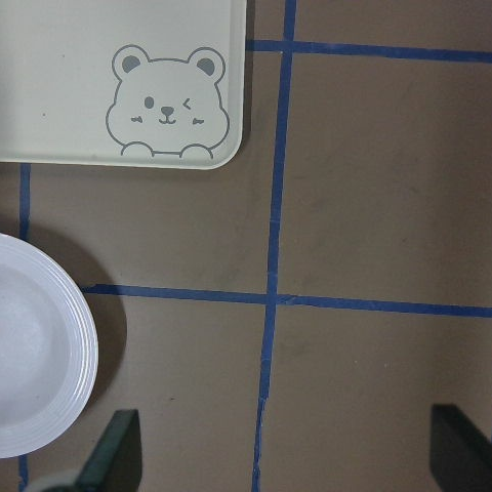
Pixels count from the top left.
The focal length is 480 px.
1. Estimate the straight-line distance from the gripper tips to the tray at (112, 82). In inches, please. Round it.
Roughly 15 in.
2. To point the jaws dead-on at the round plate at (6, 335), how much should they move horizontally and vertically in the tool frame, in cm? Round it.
Left: 25 cm, then down: 7 cm.
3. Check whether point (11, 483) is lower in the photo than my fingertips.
Yes.
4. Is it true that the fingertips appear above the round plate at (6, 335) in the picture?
No.
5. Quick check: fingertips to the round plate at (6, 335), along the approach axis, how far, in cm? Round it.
Roughly 30 cm.
